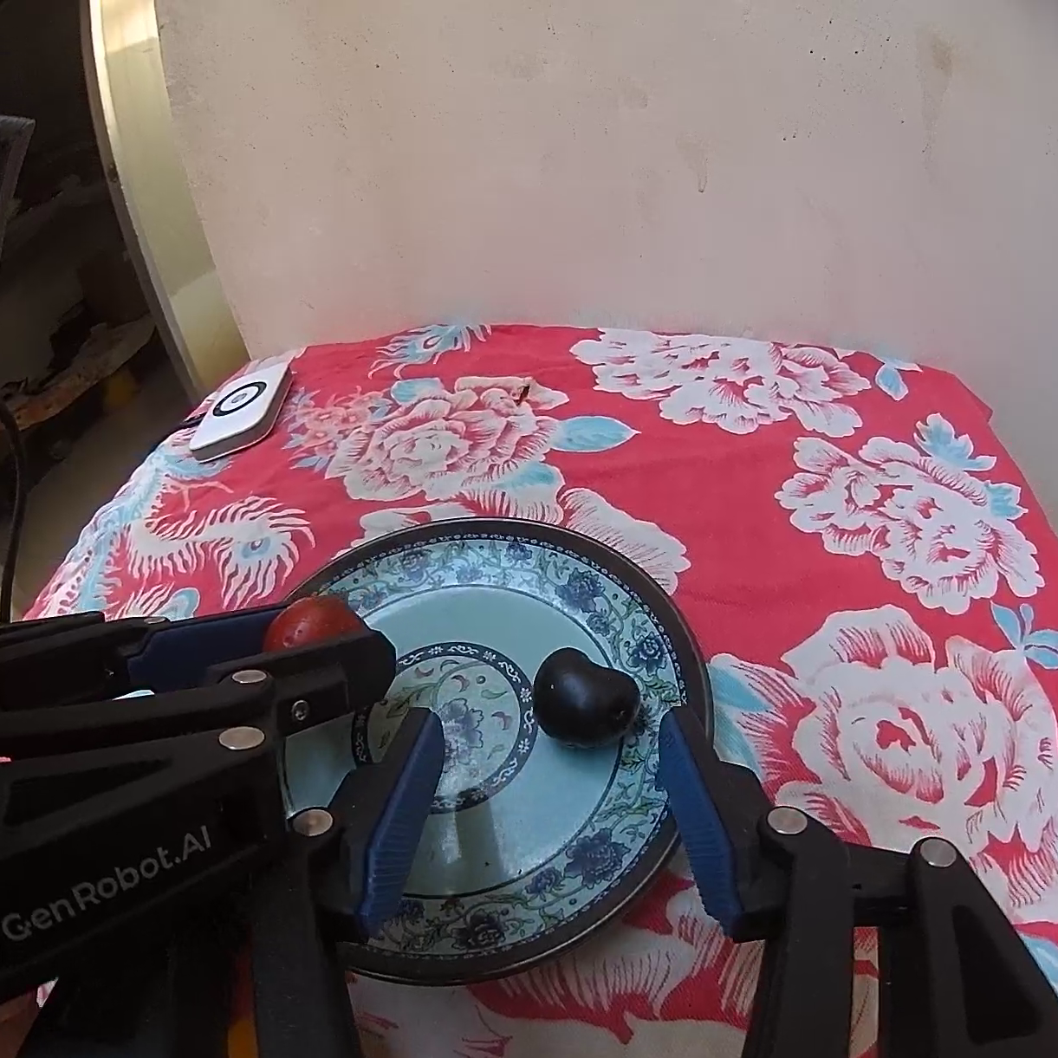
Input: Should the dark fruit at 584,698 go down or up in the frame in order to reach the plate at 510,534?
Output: up
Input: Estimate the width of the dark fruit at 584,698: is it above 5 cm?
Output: no
